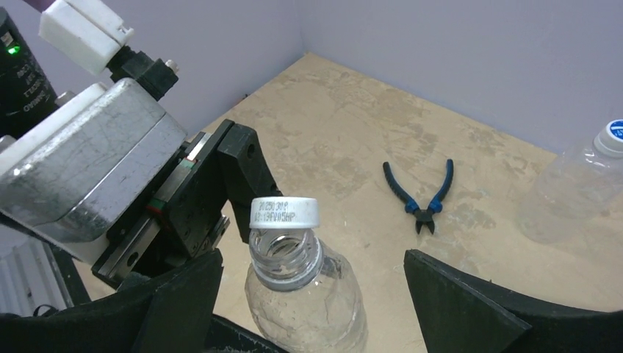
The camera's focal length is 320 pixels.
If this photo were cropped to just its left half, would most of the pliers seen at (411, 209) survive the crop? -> no
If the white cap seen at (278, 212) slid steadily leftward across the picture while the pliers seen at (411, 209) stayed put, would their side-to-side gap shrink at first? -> no
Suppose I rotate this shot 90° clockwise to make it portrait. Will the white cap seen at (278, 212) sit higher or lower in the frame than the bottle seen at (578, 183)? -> higher
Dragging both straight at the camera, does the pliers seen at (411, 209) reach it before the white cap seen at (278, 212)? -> no
